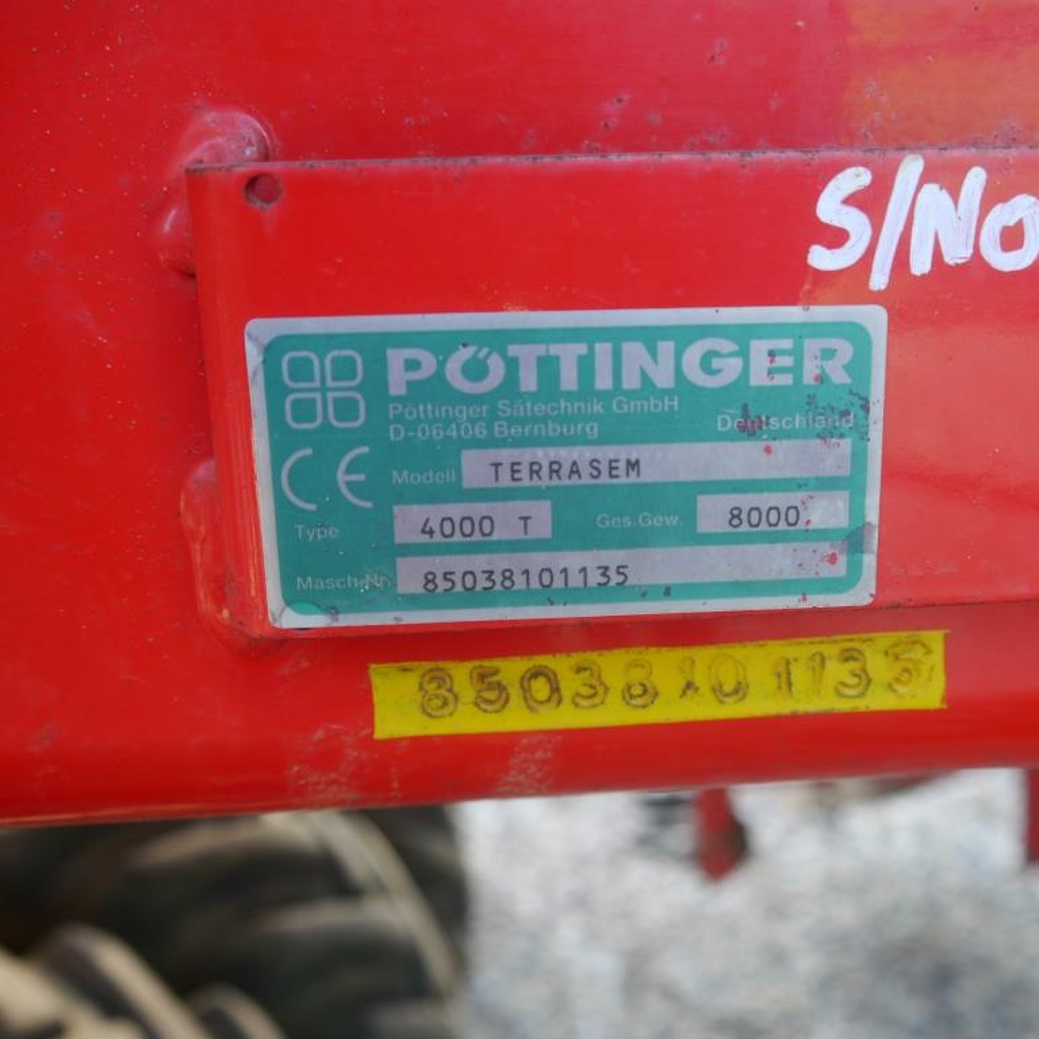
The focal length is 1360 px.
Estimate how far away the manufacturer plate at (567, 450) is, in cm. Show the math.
Edge pixels: (254, 474), (880, 458)
Physical span ≈ 10.4 cm
Apparent span = sqrt((880 - 254)^2 + (474 - 458)^2) = 626 px
Depth = focal length * physical span / apparent span = 1360 * 10.4 / 626 = 22.6 cm
